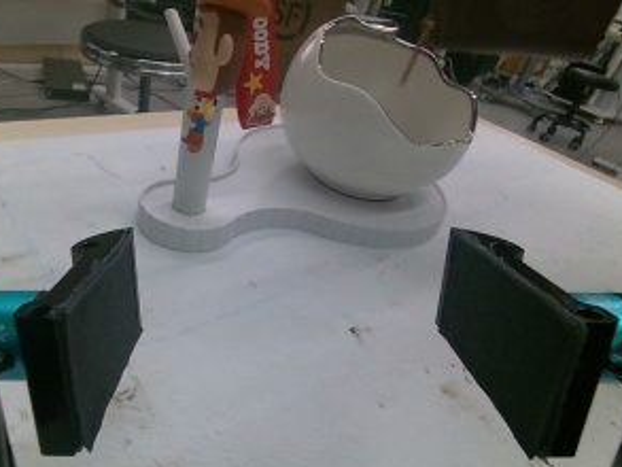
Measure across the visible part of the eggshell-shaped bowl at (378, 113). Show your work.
Physical span ≈ 12.1 cm
Edge pixels: (302, 48), (438, 177)
Span in pixels = sqrt((438 - 302)^2 + (177 - 48)^2) = 187 px
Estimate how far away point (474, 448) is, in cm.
19.2
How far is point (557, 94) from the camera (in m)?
3.202
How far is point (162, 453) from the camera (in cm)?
16.2
